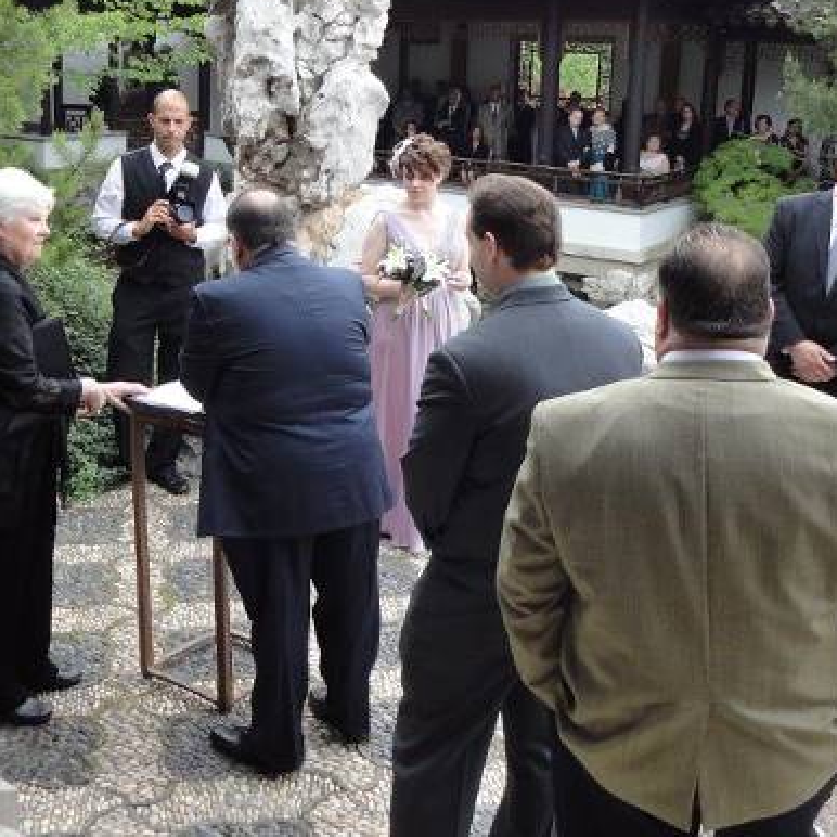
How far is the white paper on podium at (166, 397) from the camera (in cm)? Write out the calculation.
Opposite edges: (130, 398), (203, 412)
Actual size: about 23.5 cm
Apparent size = sqrt((203 - 130)^2 + (412 - 398)^2) = 74 px
Focal length: about 1210 px
Distance from the camera = focal length * actual size / apparent size = 1210 * 23.5 / 74 = 384.3 cm
